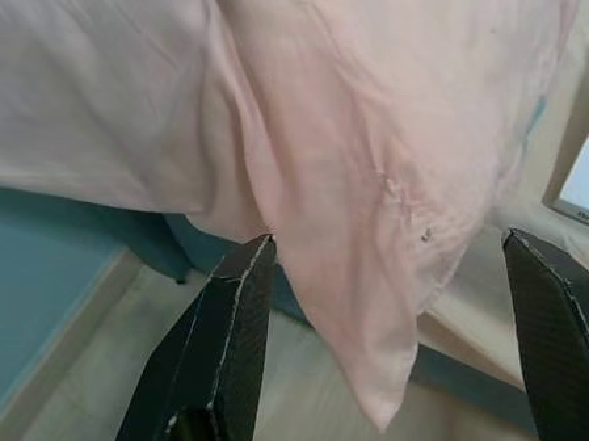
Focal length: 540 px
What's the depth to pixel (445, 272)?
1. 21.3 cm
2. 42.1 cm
1
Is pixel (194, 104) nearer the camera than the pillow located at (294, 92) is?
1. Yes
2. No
2
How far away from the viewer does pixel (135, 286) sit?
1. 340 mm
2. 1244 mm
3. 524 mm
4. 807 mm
4
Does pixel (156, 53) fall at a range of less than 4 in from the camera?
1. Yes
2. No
2
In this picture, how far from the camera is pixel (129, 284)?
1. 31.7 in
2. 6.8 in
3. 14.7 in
1
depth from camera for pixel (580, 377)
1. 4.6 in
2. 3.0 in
2
